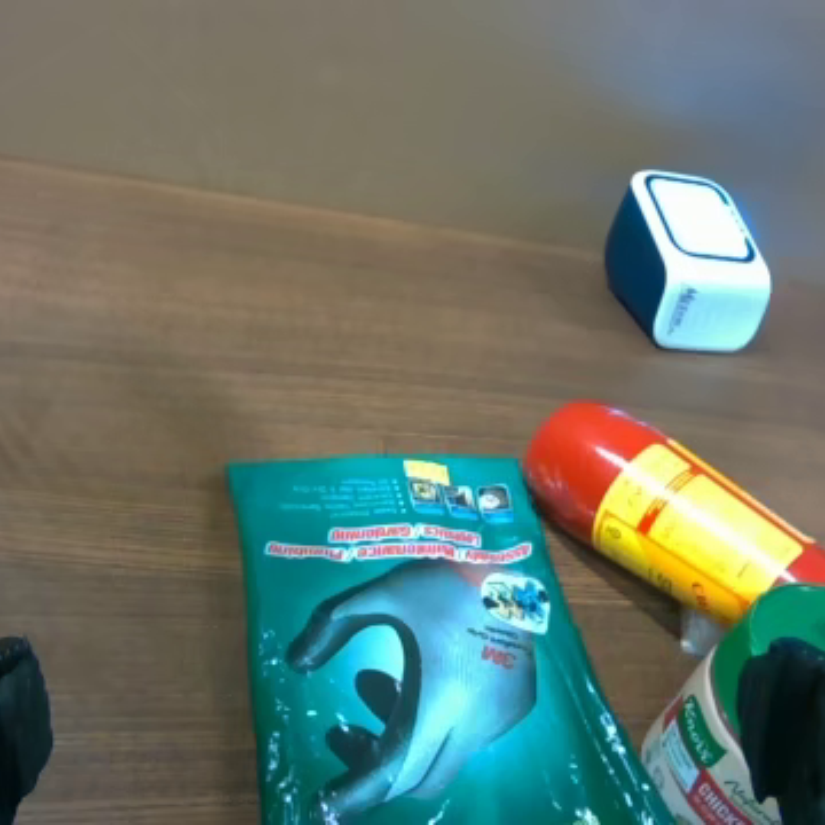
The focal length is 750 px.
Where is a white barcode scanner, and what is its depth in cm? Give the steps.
Location: (686, 264)
Endpoints: (605, 249), (768, 276)
Size in the image = √((768 − 605)² + (276 − 249)²) = 165 px
True size ≈ 12.0 cm
Distance = focal length × true size / size in the image = 750 × 12.0 / 165 = 54.5 cm
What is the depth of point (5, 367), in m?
0.37
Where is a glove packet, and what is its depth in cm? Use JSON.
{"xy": [436, 720], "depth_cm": 24.5}
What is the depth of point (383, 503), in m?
0.33
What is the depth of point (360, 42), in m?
0.53
